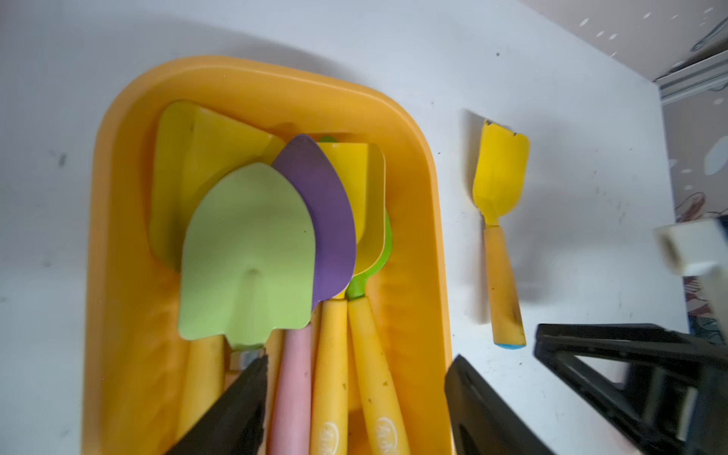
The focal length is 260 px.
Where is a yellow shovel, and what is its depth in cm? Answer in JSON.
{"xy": [504, 146], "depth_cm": 25.9}
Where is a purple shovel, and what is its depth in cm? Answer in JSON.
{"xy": [302, 163], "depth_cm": 15.9}
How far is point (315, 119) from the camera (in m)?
0.164
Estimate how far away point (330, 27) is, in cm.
21.8
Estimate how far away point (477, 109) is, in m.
0.279
